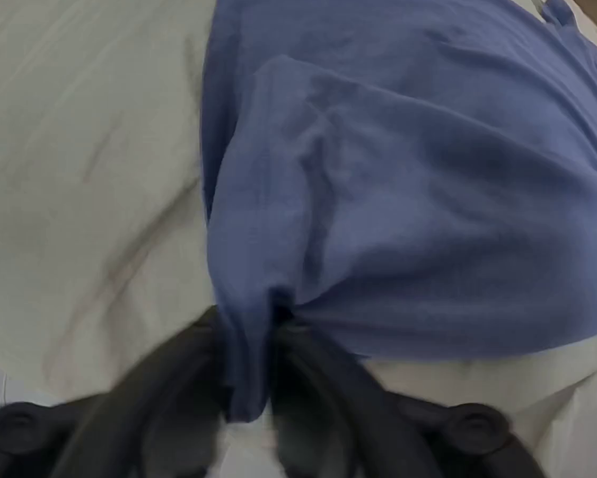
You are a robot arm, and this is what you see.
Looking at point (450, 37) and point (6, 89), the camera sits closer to point (6, 89).
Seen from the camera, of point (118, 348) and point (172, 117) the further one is point (172, 117).
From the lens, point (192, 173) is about 5.2 in away.
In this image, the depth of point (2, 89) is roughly 4.8 in.
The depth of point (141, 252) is 4.7 in.
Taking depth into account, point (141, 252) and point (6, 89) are 6.9 in apart.
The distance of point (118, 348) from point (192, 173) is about 3.4 in.
